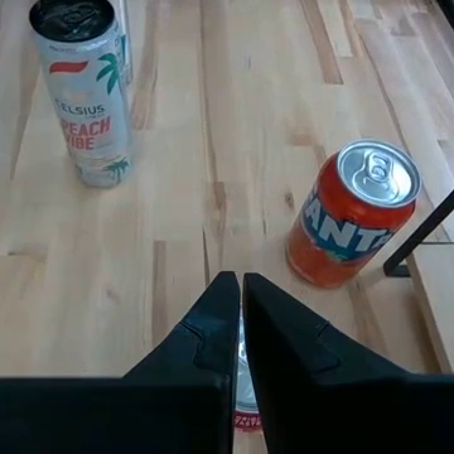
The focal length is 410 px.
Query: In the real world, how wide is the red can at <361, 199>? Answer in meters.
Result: Side to side, the width of the red can at <361, 199> is about 0.060 meters.
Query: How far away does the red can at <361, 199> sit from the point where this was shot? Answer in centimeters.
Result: The range from the camera to the red can at <361, 199> is 24.8 centimeters.
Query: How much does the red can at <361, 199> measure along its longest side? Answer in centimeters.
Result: Physically, the red can at <361, 199> is about 12.2 centimeters in length.
